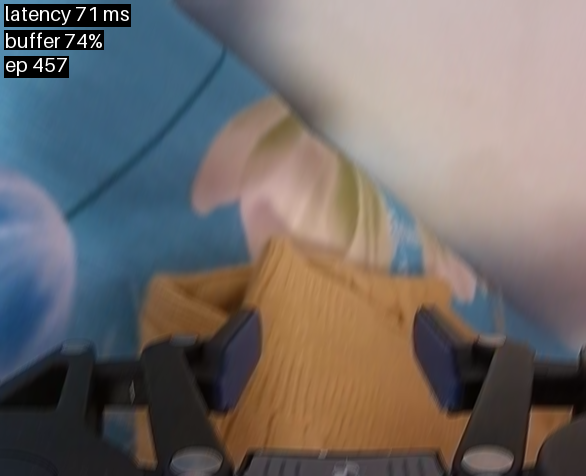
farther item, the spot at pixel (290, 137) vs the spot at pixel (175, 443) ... spot at pixel (290, 137)
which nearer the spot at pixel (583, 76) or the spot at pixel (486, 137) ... spot at pixel (583, 76)
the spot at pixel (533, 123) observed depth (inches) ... 13
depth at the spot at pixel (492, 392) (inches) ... 3
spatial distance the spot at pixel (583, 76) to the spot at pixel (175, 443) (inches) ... 13
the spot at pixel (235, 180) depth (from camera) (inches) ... 11
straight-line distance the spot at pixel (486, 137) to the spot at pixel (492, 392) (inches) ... 12
